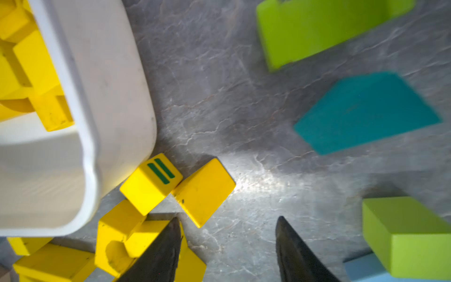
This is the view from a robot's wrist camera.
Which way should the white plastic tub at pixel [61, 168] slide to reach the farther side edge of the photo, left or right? right
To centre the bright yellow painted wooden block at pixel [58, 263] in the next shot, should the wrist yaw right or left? left
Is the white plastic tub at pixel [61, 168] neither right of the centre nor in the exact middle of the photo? yes
